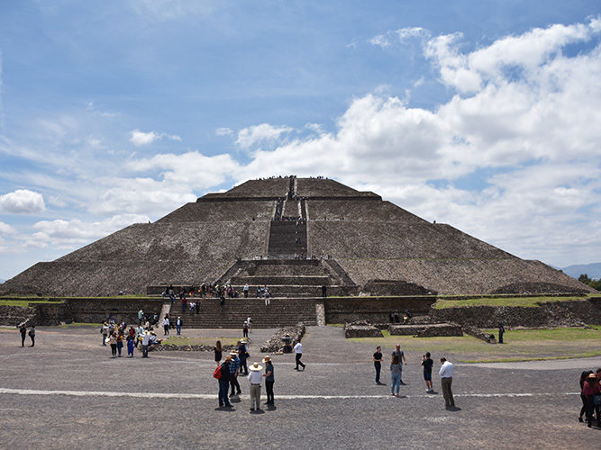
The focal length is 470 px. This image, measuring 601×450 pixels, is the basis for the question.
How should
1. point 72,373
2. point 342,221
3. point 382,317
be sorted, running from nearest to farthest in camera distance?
point 72,373 → point 382,317 → point 342,221

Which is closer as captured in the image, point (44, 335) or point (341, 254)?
point (44, 335)

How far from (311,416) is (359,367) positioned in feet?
18.9

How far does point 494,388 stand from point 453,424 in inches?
134

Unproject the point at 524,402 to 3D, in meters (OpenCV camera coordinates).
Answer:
(4.87, 3.87, 10.43)

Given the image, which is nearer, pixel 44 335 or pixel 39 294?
pixel 44 335

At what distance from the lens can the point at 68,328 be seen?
27.6 metres

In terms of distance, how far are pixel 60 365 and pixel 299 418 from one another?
9.35m

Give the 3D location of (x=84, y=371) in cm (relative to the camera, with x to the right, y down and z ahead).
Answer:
(-645, 437, 1396)

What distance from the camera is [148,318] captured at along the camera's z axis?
1165 inches

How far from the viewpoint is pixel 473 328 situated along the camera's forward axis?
915 inches

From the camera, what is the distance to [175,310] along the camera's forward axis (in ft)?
95.2

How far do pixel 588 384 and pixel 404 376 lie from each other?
5.48 meters

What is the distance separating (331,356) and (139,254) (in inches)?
1519

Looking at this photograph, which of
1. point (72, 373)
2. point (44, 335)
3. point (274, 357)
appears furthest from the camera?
point (44, 335)

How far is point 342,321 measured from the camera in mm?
28767

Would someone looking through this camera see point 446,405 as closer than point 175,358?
Yes

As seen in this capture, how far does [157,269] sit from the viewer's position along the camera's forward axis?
44.3 metres

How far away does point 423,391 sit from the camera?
11680mm

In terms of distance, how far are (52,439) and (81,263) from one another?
43697 mm

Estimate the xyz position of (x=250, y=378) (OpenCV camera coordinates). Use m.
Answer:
(-1.07, 3.25, 9.98)

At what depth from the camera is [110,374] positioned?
1349 cm

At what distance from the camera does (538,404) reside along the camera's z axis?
10.3 m
